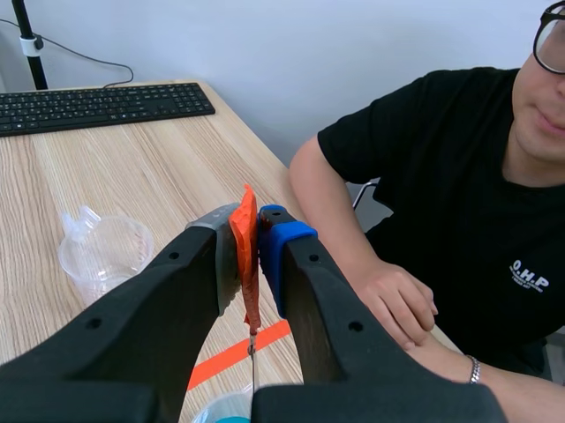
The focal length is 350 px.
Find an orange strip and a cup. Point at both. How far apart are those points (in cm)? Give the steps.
Orange strip: pixel (236, 352), depth ≈ 41.1 cm
Cup: pixel (102, 251), depth ≈ 42.7 cm
Gap across the image ≈ 20.7 cm
Depth gap = 42.7 - 41.1 = 1.6 cm
Total distance = √(gap across the image² + depth gap²) = √(20.7² + 1.6²) = 20.8 cm
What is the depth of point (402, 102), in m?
0.55
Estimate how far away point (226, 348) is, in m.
0.41
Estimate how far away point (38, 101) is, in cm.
63.6
